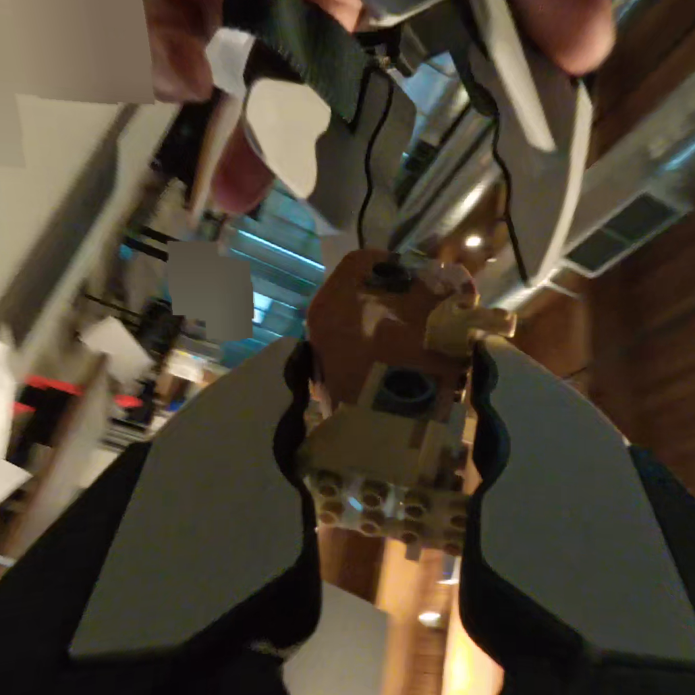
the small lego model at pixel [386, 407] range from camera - 112 mm
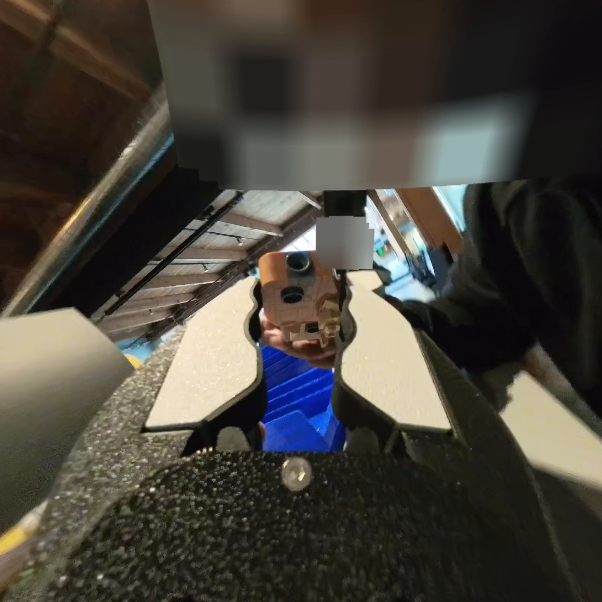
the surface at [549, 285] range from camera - 265 mm
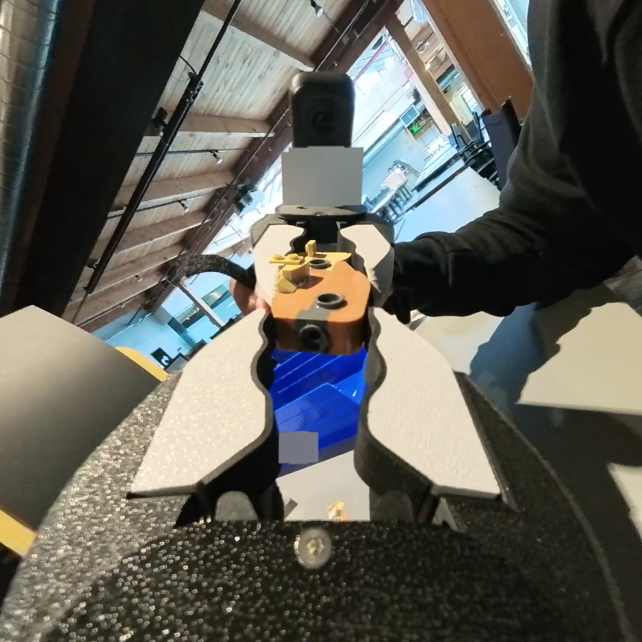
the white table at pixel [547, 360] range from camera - 322 mm
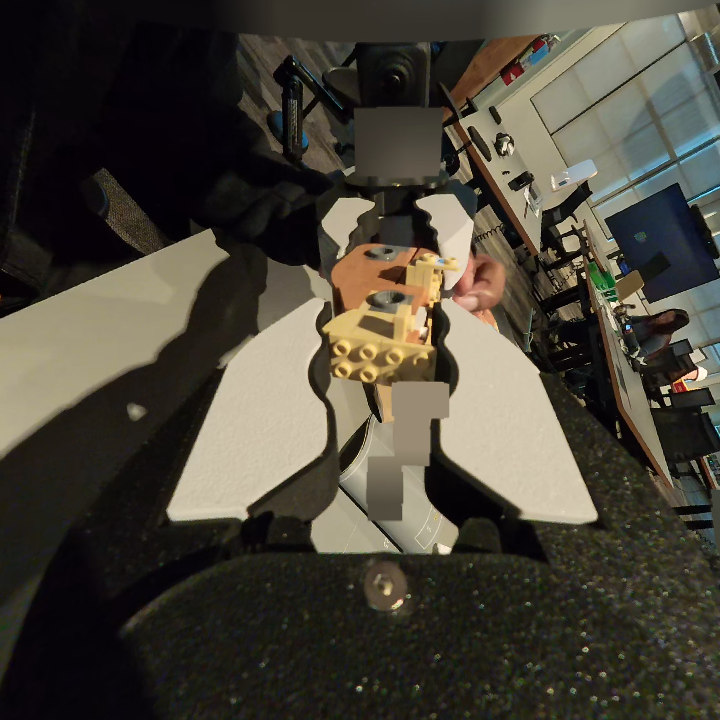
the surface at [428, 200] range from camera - 224 mm
